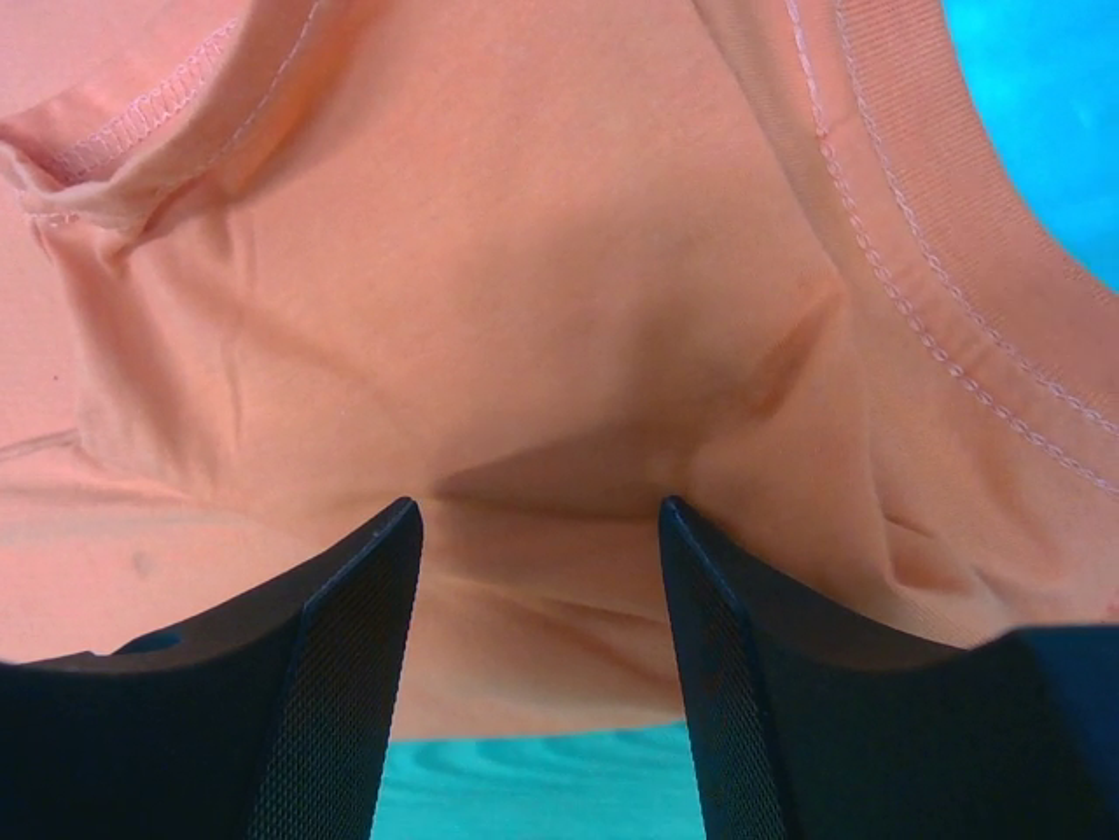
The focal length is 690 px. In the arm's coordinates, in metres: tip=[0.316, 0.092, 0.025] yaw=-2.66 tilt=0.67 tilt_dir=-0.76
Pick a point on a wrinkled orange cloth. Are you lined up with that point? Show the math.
Wrinkled orange cloth: pixel (530, 266)
Going straight down, the gripper lands at: (550, 497)
Error right in the picture ≈ -0.004 m
Error up in the picture ≈ 0.052 m
Picture right, in the arm's axes = (cos(yaw), sin(yaw)) = (cos(-2.66), sin(-2.66)) = (-0.886, -0.463)
Picture up, in the arm's axes = (-sin(yaw), cos(yaw)) = (0.463, -0.886)
Move = error right · picture right + error up · picture up = -0.004 · (-0.886, -0.463) + 0.052 · (0.463, -0.886) = (0.028, -0.044) m
Goal = tip + move = (0.316, 0.092) + (0.028, -0.044) = (0.344, 0.048) m
Length of the move = √(0.028² + (-0.044)²) = 0.052 m
Lined up (within 0.02 m)? 0.052 ≥ 0.02, so no
